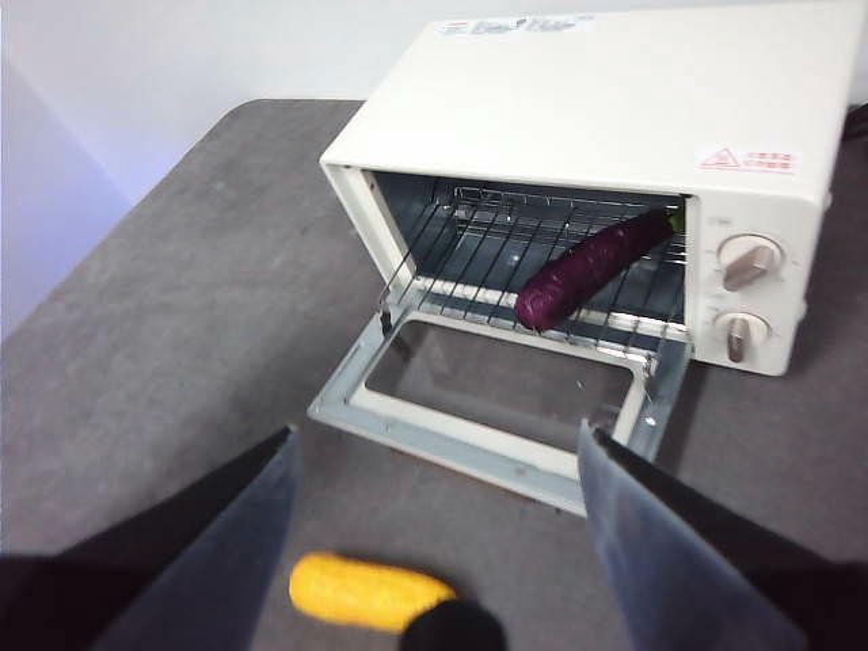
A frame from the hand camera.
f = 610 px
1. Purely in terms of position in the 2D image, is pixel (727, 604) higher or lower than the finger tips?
lower
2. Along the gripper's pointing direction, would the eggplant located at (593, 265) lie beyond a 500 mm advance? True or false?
false
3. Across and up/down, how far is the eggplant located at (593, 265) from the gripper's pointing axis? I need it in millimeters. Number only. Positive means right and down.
109, 51
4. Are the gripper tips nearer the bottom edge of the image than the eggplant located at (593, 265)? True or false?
true
